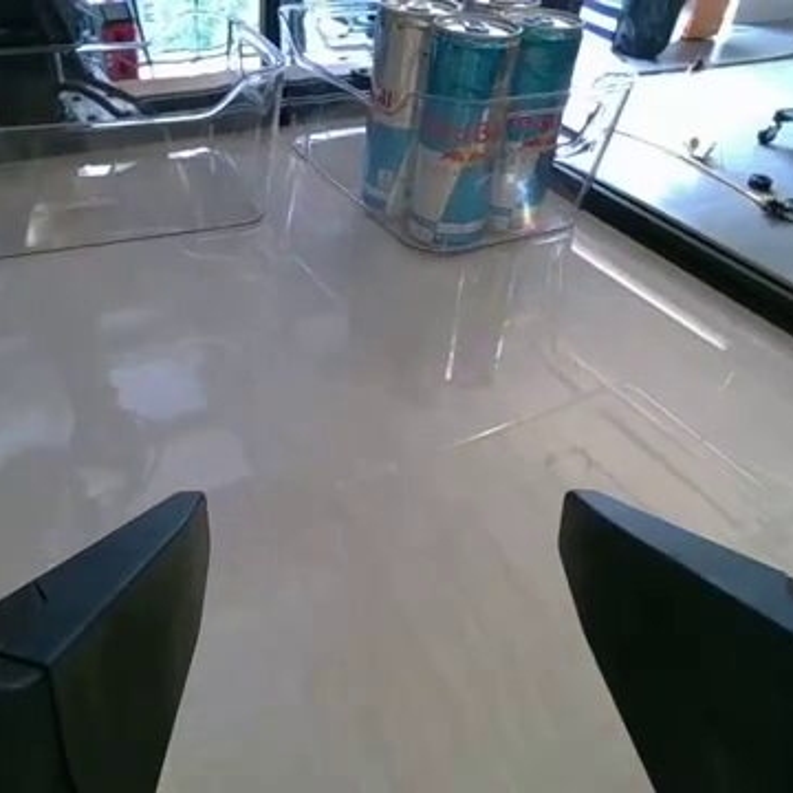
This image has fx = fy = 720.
Which direction, right or left, do you sweep the blue soda can at (476, 40) to get it closer to the gripper, as the camera sees it?
left
Which edge of the blue soda can at (476, 40), right or left as the camera sees it, should a person grab to hold it at the end nearest the gripper?
left
